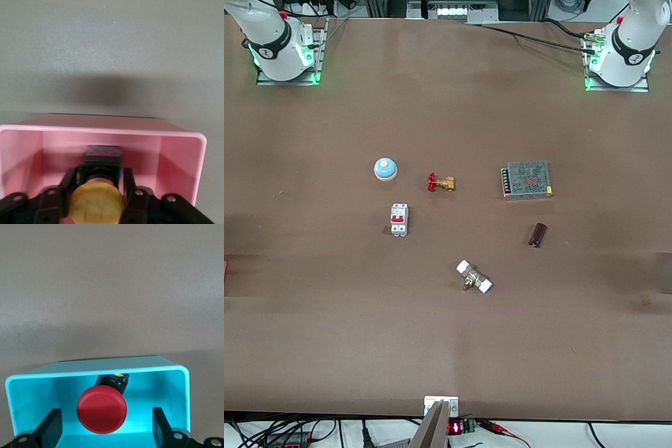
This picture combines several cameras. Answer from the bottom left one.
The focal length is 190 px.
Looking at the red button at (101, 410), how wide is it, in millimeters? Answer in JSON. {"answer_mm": 38}
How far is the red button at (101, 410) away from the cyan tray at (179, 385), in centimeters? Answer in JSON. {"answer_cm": 6.7}
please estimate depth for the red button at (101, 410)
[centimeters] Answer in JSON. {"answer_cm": 14.1}
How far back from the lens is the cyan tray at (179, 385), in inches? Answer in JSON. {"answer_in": 6.2}
